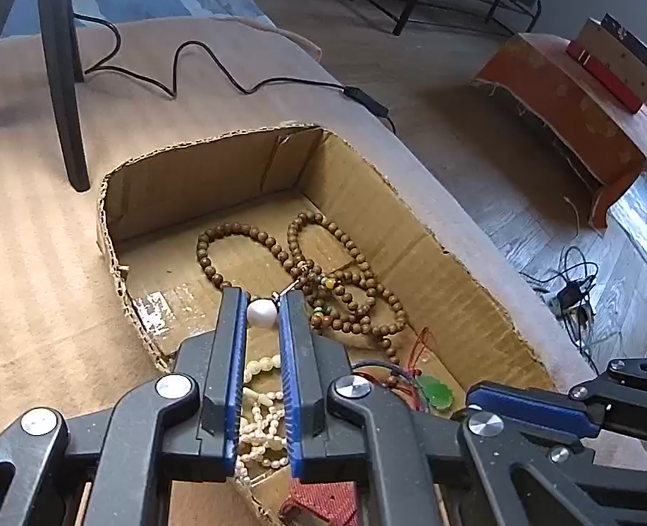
Find the distance between the pearl earring seen at <261, 313> and the camera. Measure in centimetres. 12.4cm
Find the depth of the cardboard box seen at <389, 240>. Measure in centimetres. 28.9cm
Between pixel <345, 335> and pixel <387, 156>, which is nearer the lens? pixel <345, 335>
Compute the depth of pixel <533, 352> in camera coordinates. Measure in centimetres. 24.0cm
What's the camera depth reading for pixel <455, 386>? Measure in centimetres. 27.6cm
Is pixel <247, 218> or pixel <342, 384> the nearer one? pixel <342, 384>
Could you tell me how far apart the pearl earring seen at <261, 313> and the cardboard box seen at <389, 240> really are? Measure in centimetres. 17.9cm
Need depth of pixel <86, 55> from the camera. Measure in centimetres. 33.8cm
